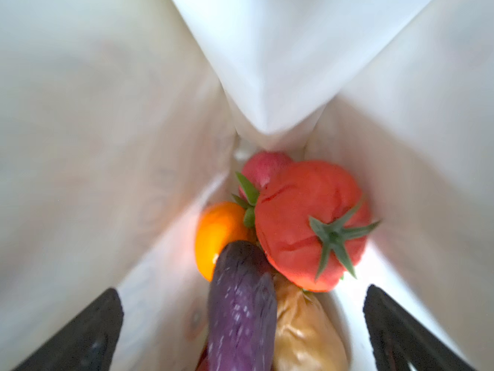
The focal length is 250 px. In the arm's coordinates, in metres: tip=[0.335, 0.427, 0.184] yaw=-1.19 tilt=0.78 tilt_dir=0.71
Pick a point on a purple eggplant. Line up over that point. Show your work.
Purple eggplant: pixel (242, 292)
Going straight down, the gripper lands at: (271, 275)
Offset right in the picture: about -0.015 m
Offset up in the picture: about -0.007 m
Picture right, in the arm's axes = (cos(yaw), sin(yaw)) = (cos(-1.19), sin(-1.19)) = (0.372, -0.928)
Picture up, in the arm's axes = (-sin(yaw), cos(yaw)) = (0.928, 0.372)
Move = offset right * picture right + offset up * picture up = -0.015 * (0.372, -0.928) + (-0.007) * (0.928, 0.372) = (-0.012, 0.011) m
New position = tip + move = (0.335, 0.427) + (-0.012, 0.011) = (0.323, 0.438) m
Distance to move = sqrt((-0.012)^2 + 0.011^2) = 0.016 m
Lined up before the move (within 0.02 m)? 0.016 < 0.02, so yes
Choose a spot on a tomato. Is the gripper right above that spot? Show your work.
Tomato: pixel (220, 229)
Going straight down, the gripper lands at: (271, 275)
Offset right in the picture: about -0.041 m
Offset up in the picture: about 0.026 m
Picture right, in the arm's axes = (cos(yaw), sin(yaw)) = (cos(-1.19), sin(-1.19)) = (0.372, -0.928)
Picture up, in the arm's axes = (-sin(yaw), cos(yaw)) = (0.928, 0.372)
Move = offset right * picture right + offset up * picture up = -0.041 * (0.372, -0.928) + 0.026 * (0.928, 0.372) = (0.009, 0.048) m
New position = tip + move = (0.335, 0.427) + (0.009, 0.048) = (0.344, 0.475) m
Distance to move = sqrt(0.009^2 + 0.048^2) = 0.049 m
Lined up (within 0.02 m)? 0.049 >= 0.02, so no
